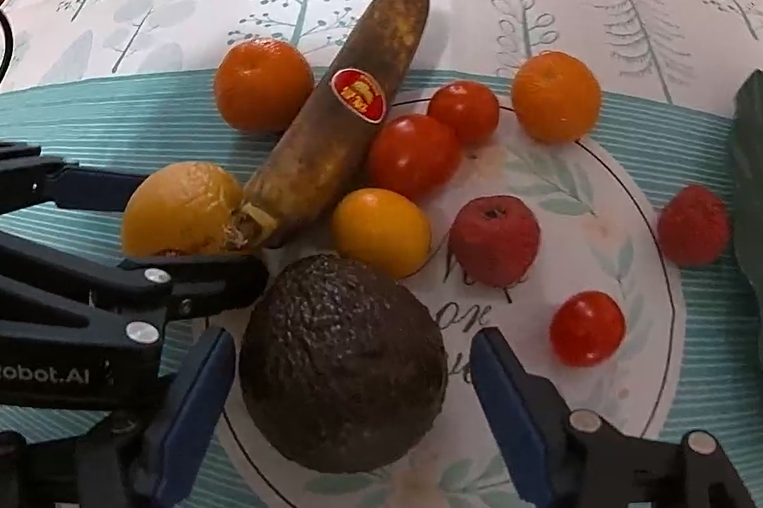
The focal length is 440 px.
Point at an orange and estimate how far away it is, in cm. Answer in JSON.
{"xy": [265, 82], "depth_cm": 17.6}
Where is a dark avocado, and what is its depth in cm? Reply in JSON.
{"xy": [344, 374], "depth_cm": 9.8}
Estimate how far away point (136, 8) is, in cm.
27.8
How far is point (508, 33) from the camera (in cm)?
21.2
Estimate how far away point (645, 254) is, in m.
0.15
